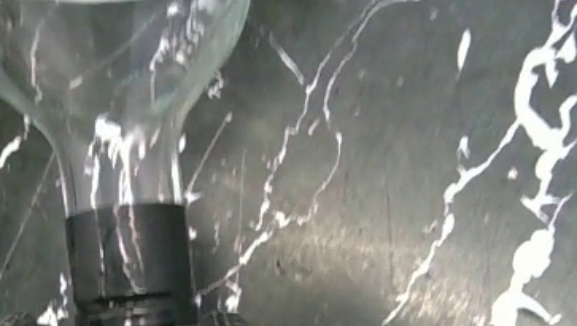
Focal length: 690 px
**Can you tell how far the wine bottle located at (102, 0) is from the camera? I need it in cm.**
That's 16 cm.

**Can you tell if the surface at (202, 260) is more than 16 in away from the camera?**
No

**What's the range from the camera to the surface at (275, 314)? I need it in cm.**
20 cm, roughly.

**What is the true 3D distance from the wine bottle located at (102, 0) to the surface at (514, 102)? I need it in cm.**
I'd say 12 cm.

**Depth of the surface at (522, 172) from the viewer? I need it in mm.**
204 mm, roughly.

